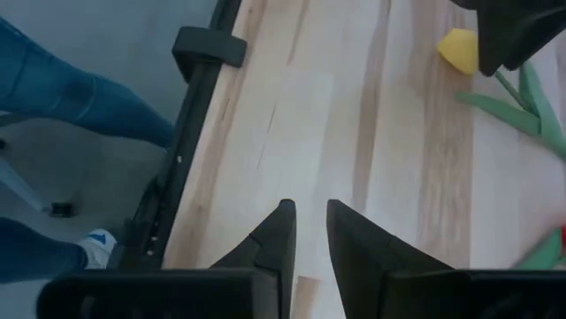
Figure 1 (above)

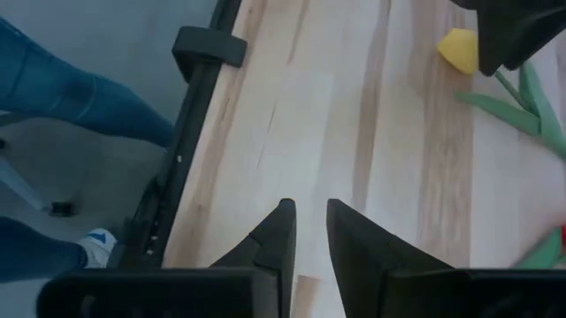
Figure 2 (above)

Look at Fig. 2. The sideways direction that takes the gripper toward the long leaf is right.
